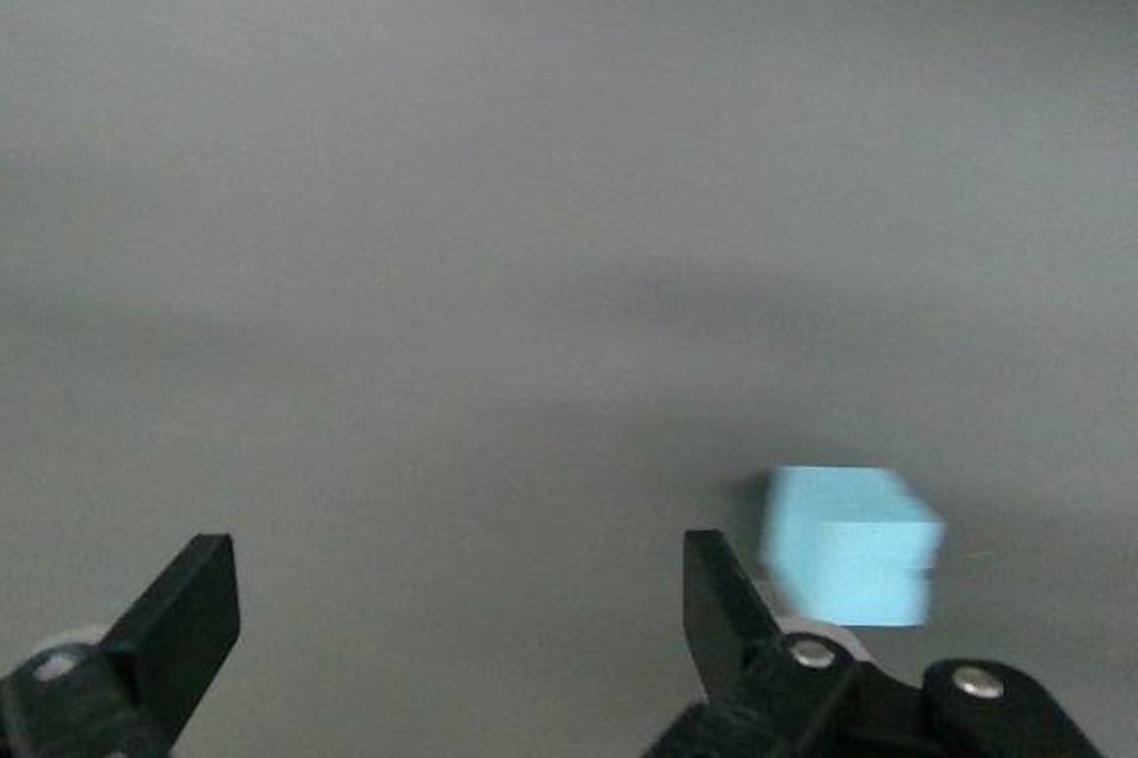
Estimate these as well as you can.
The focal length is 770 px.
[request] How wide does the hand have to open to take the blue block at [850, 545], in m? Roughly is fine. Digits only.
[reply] 0.09
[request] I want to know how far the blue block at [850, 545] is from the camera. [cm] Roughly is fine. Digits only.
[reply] 39
